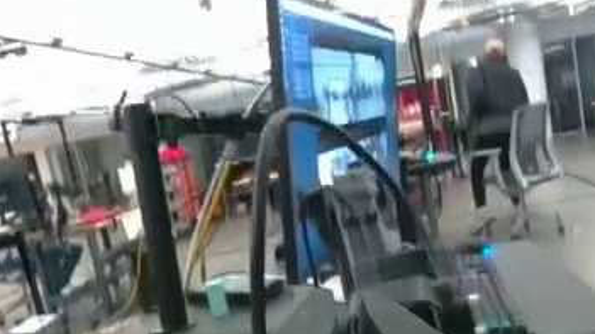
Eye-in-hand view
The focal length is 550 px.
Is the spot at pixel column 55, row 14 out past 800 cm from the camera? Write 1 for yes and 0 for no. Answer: 0
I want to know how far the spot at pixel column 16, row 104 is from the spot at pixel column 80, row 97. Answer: Roughly 57 cm in a straight line.
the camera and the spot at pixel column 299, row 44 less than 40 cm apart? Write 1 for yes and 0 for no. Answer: 0
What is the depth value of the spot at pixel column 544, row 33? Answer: The spot at pixel column 544, row 33 sits about 501 cm away.
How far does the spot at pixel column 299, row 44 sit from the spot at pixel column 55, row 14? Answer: Close to 418 cm.
